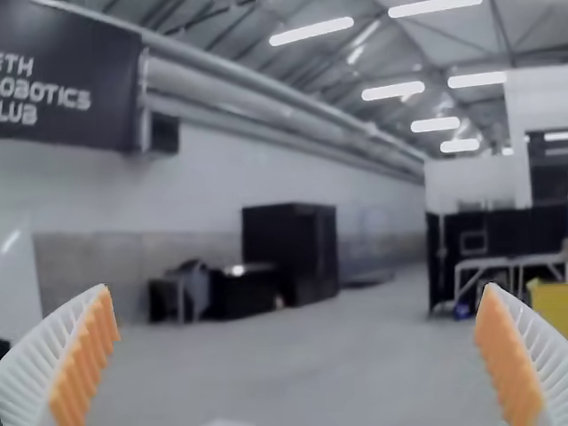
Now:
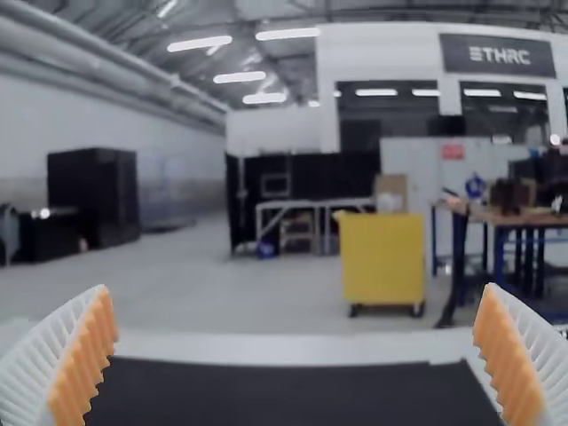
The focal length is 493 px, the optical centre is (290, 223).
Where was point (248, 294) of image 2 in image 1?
[445, 357]
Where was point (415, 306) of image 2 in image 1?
out of view
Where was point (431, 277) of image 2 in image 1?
out of view
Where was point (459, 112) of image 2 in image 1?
out of view
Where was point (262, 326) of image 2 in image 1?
[455, 393]
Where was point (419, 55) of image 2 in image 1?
out of view
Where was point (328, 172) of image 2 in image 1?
[523, 231]
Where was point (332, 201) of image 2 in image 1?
[525, 258]
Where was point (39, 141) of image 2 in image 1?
[232, 197]
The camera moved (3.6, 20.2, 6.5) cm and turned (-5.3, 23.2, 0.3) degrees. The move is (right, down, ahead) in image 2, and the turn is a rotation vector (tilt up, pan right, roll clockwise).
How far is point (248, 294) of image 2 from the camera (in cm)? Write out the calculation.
Same point in image 1: (445, 357)
Lens distortion: too large to triangulate
Estimated depth ≈ 466.6 cm
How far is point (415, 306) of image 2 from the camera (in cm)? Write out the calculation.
Same point in image 1: out of view, so can't triangulate
Estimated depth ≈ 377.0 cm
